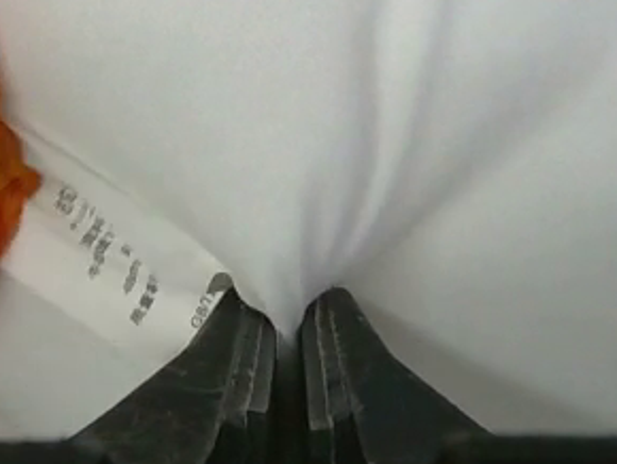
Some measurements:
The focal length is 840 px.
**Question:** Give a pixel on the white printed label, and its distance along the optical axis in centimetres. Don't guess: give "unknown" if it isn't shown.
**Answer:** (109, 264), 18.4 centimetres

